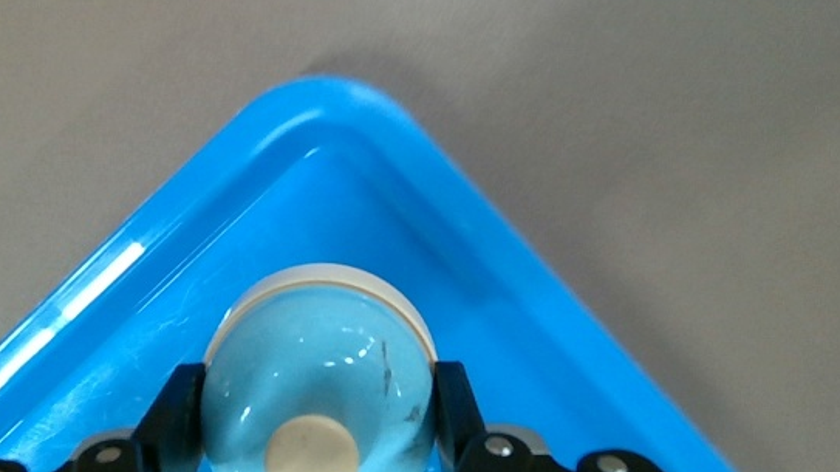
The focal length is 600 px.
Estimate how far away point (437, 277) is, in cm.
22.5
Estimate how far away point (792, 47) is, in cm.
22.0
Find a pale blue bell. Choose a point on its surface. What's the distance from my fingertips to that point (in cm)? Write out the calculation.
Where the fingertips would meet: at (318, 389), depth ~ 16.4 cm
Pale blue bell: at (314, 395), depth ~ 12.7 cm
Ahead = object depth - fingertip depth = 12.7 - 16.4 = -3.7 cm
Right of the fingertips ~ 0.2 cm
Down from the fingertips ~ -1.2 cm
Total distance = sqrt(ahead**2 + right**2 + down**2) = sqrt((-3.7)**2 + 0.2**2 + (-1.2)**2) = 3.9 cm
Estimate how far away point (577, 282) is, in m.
0.230
